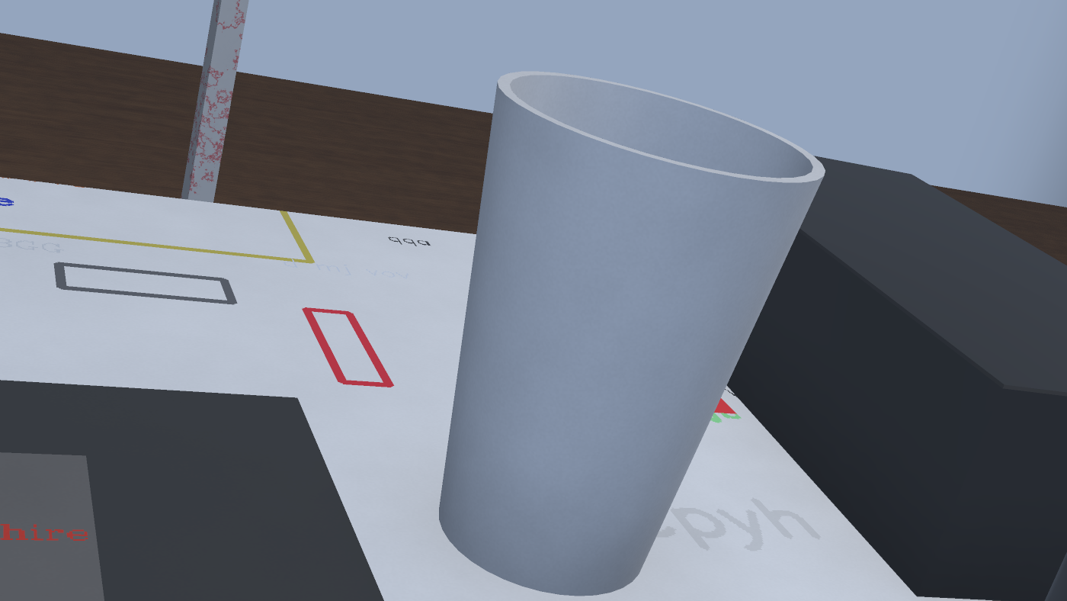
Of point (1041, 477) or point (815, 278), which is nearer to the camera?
point (1041, 477)

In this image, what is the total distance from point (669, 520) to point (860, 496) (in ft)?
0.213

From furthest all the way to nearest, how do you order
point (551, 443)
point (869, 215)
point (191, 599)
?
point (869, 215) > point (551, 443) > point (191, 599)

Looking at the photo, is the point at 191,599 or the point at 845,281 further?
the point at 845,281

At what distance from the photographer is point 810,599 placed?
1.156 ft

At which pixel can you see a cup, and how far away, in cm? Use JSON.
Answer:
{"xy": [604, 319], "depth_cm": 29.0}

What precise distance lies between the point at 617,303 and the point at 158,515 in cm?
12.1

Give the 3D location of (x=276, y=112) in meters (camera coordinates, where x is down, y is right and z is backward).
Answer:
(-0.614, -0.840, -4.272)

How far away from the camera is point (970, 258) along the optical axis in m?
0.472

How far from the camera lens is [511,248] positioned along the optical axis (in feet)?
0.975

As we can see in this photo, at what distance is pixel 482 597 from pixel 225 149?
11.763ft

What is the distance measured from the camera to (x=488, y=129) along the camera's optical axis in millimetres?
4809

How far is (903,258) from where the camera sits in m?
0.446

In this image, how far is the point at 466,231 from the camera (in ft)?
11.836

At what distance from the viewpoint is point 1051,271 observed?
19.10 inches

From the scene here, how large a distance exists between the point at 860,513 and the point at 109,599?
0.224 meters

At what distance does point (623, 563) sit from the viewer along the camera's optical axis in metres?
0.327

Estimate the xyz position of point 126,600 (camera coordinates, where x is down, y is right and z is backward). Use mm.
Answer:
(64, -87, -279)
